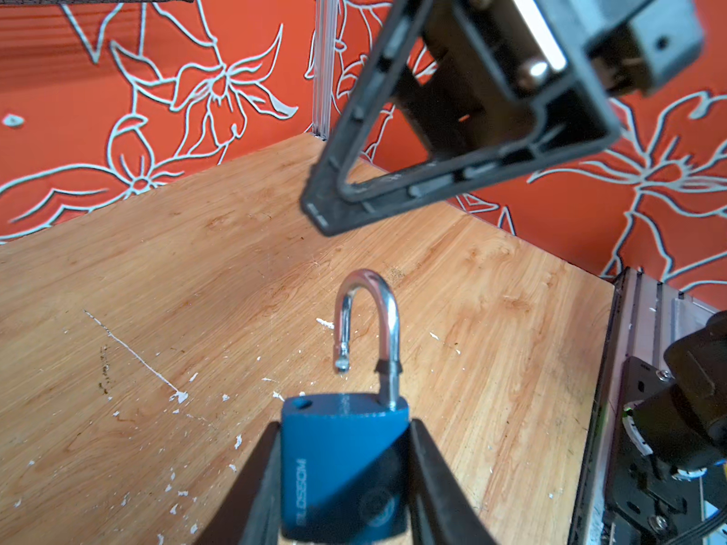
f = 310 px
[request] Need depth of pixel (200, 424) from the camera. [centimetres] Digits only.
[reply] 29.3
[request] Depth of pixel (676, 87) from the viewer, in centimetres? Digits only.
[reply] 43.4
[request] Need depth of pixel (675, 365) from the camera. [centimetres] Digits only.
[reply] 30.1
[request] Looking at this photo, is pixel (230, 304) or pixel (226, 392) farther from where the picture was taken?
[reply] pixel (230, 304)
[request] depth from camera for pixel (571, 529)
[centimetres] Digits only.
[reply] 29.2
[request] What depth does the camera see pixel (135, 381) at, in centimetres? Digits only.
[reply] 30.7
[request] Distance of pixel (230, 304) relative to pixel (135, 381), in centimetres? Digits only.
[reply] 12.5
